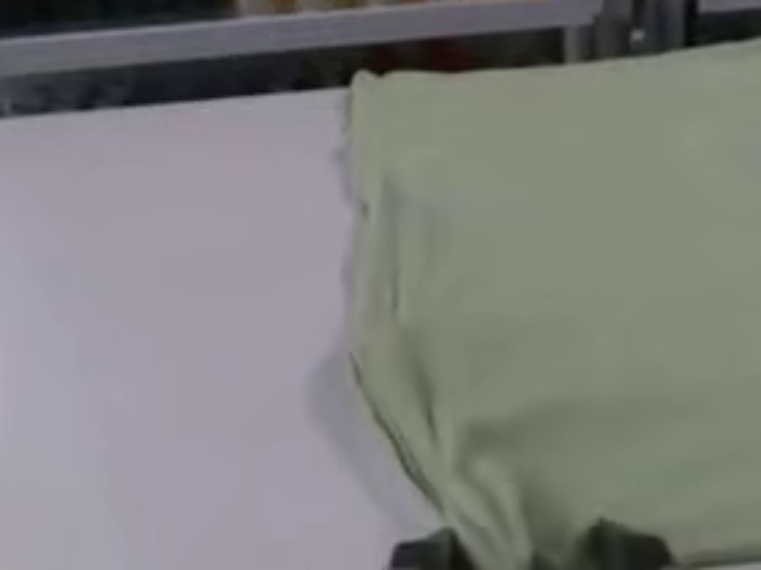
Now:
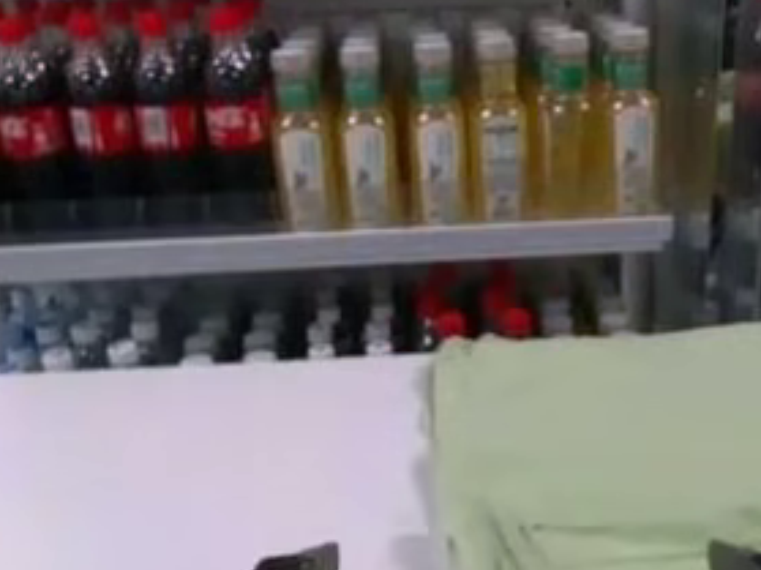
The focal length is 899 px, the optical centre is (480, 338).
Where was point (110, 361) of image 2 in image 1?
hidden
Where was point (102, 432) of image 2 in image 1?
[90, 153]
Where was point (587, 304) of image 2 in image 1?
hidden
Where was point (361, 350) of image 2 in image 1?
hidden
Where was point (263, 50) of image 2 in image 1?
out of view
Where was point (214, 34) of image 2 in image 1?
out of view
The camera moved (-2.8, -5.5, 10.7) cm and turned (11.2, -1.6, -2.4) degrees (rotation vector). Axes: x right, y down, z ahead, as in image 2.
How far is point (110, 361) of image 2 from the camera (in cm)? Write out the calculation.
In image 1: hidden, so can't triangulate
Depth ≈ 103.3 cm
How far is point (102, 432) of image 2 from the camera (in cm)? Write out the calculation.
In image 1: (90, 153)
Lens distortion: small
With the camera's turn undone = (90, 153) rotated by (-11.2, 1.6, 2.4) degrees = (132, 317)
Parallax in y = 317 - 432 = -115 px
Pixels from centre = 317 - 338 = -21 px
Depth = (focal length × move down - pixels from centre × move ahead) / parallax = (899 × (-5.5) - (-21) × 10.7) / (-115) = (-4944.5 - (-224.7)) / (-115) = -4719.8 / (-115) = 41.0 cm
